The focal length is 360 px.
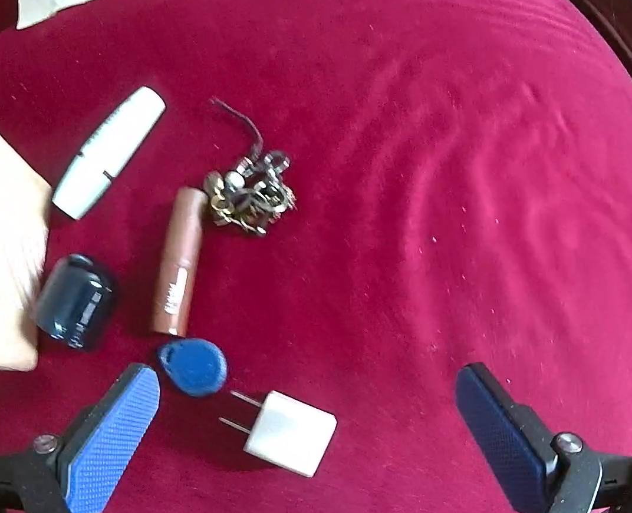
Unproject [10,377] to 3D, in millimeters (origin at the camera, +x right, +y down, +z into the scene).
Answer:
(-181, 72, 149)

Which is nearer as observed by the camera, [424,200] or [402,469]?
[402,469]

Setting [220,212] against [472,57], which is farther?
[472,57]

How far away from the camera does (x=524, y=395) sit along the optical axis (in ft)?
0.54

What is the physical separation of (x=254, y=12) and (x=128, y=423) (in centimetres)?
28.4

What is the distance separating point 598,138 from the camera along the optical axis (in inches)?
8.89

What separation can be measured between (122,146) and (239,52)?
0.11 m

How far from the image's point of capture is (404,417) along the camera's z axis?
15.9 cm

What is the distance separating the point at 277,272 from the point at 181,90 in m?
0.14

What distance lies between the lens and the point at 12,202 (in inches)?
5.63

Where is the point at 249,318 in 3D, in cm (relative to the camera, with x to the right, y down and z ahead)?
(-3.2, 3.0, 17.1)

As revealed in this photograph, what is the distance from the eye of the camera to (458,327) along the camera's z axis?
0.17 m

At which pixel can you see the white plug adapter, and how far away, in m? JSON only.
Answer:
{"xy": [290, 432], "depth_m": 0.132}

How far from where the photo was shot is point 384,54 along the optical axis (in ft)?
0.74

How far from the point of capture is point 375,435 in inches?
6.14

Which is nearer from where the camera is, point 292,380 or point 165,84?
point 292,380

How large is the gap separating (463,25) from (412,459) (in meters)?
0.32

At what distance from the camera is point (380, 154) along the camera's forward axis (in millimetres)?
202
